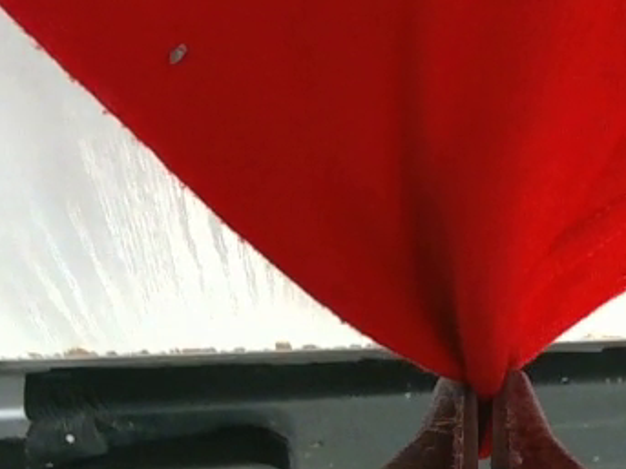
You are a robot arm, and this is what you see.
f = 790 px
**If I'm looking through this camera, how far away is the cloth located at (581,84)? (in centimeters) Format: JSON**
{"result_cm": 11.0}

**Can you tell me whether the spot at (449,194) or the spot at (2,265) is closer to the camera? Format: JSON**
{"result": "spot at (449,194)"}

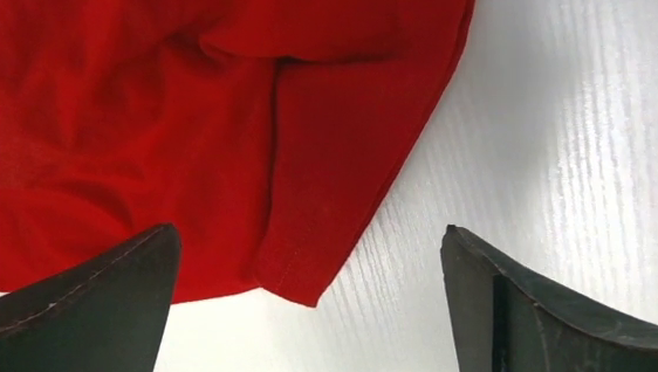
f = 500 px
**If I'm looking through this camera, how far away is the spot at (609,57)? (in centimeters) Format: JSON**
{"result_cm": 15.4}

